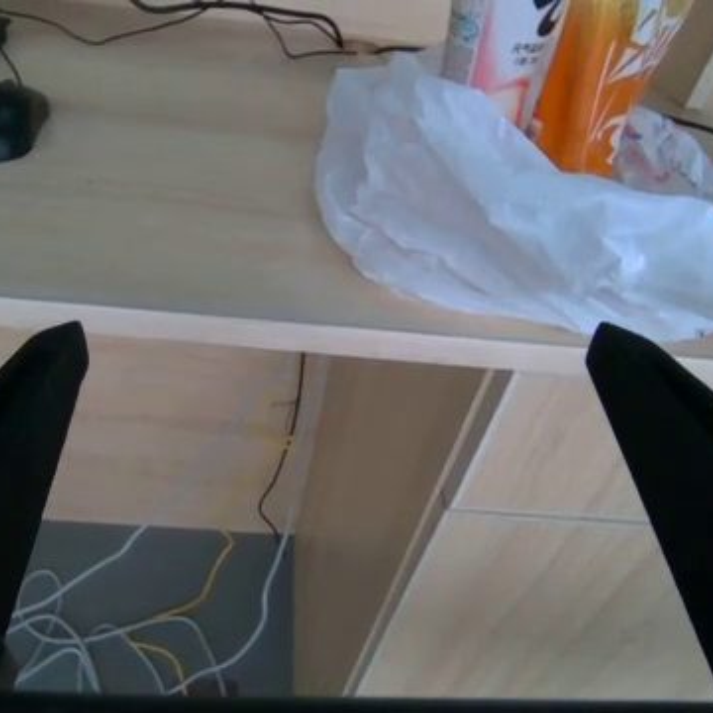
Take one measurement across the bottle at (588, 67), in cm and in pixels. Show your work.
Actual span ~ 5.7 cm
Endpoints: (556, 52), (642, 92)
Span in the image = sqrt((642 - 556)**2 + (92 - 52)**2) = 95 px
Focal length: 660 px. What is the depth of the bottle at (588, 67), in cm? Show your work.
Depth = focal length * actual span / span in the image = 660 * 5.7 / 95 = 39.6 cm
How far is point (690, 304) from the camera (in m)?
0.30
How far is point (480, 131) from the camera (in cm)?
30.3
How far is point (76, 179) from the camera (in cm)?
40.4
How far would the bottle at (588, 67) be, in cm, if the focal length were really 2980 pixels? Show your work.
Depth = focal length * actual span / span in the image = 2980 * 5.7 / 95 = 178.8 cm
